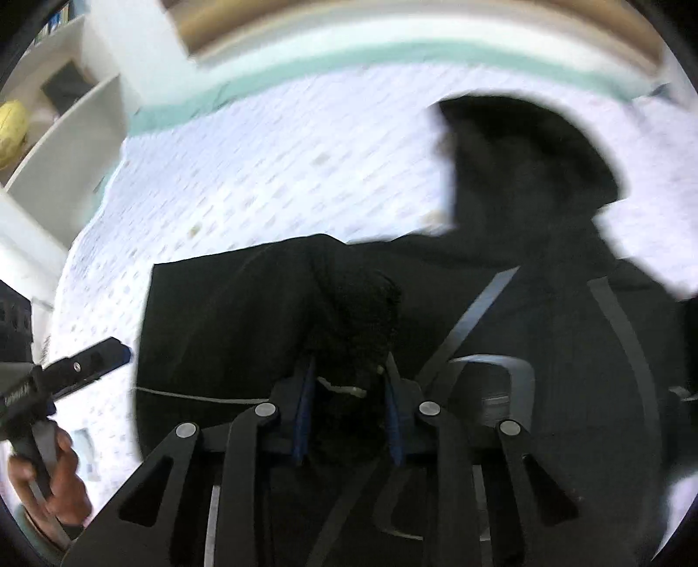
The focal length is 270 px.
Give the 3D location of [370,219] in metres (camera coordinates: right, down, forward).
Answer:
(0.030, -0.090, 0.332)

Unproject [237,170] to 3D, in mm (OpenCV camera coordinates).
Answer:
(-213, -232, 453)

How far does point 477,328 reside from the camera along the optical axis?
22.4 centimetres

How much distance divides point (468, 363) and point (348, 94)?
0.570 metres

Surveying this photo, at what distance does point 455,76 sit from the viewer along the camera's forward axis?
43.1cm

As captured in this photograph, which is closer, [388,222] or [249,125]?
[388,222]

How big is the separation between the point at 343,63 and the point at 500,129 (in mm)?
479

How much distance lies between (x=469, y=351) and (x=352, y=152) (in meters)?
0.348

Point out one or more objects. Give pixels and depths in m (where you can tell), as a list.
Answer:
- garment (545, 271): 0.224 m
- black cloth (349, 305)

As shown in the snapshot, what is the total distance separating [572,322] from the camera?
193mm

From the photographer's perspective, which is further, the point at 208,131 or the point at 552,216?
the point at 208,131

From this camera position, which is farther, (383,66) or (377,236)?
(383,66)

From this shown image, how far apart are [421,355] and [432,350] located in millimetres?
10

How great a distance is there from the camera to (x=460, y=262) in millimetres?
253

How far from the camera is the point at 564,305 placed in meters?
0.204

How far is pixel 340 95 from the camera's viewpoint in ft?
1.573

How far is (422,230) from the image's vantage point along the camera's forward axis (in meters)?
0.306

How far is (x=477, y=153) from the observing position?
29.2 centimetres
